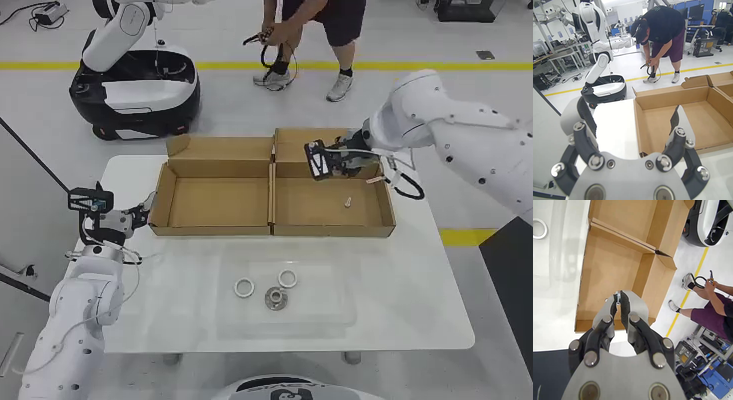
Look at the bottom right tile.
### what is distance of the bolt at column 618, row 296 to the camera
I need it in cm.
Close to 12.8 cm.

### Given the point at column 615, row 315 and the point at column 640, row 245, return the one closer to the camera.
Closer: the point at column 640, row 245

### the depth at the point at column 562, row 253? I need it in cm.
The point at column 562, row 253 sits about 23.9 cm away.

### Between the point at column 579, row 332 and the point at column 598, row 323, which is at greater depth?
The point at column 579, row 332 lies farther out.

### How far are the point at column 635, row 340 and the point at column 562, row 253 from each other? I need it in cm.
Somewhere around 30.6 cm.

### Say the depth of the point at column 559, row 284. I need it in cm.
26.5 cm.

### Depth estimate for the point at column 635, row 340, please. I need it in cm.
I'd estimate 9.3 cm.

